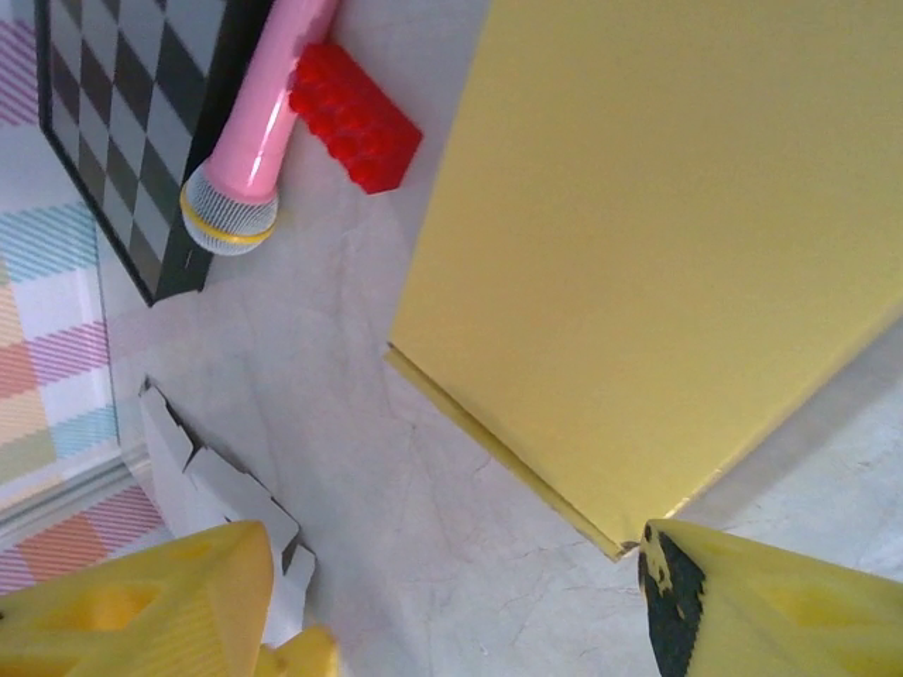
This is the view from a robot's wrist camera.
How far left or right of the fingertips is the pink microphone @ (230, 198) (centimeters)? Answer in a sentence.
Seen from the wrist camera, the pink microphone @ (230, 198) is offset from the fingertips by 11.5 cm to the left.

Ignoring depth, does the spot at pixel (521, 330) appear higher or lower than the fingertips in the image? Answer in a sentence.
The spot at pixel (521, 330) is higher in the image.

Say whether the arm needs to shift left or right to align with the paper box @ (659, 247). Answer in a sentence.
Compared with the jaws, the paper box @ (659, 247) is off to the right.

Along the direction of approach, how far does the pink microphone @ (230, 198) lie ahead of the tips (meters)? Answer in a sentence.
For the fingertips to be even with the pink microphone @ (230, 198), the arm must advance 0.225 m.

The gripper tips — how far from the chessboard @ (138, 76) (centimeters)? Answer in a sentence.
The gap from the gripper tips to the chessboard @ (138, 76) is around 32.8 cm.

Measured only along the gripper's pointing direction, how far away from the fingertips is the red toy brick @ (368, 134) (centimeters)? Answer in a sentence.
The remaining forward travel before the fingers are even with the red toy brick @ (368, 134) is 17.8 cm.

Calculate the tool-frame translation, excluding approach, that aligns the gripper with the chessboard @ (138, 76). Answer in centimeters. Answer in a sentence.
In the gripper's frame, pointing the fingers straight at the chessboard @ (138, 76) calls for a shift of 17.3 cm to the left and 6.9 cm up.

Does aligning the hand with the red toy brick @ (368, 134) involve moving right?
no

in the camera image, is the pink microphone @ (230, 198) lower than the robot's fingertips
No.

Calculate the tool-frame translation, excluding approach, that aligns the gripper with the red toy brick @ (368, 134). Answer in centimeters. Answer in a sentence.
In the gripper's own frame, pointing the fingers straight at the red toy brick @ (368, 134) calls for a shift of 3.4 cm to the left and 4.7 cm up.

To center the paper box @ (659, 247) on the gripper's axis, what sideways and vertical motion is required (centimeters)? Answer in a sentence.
Aligning the claw with the paper box @ (659, 247) in the tool frame takes 5.8 cm to the right and 2.8 cm up.

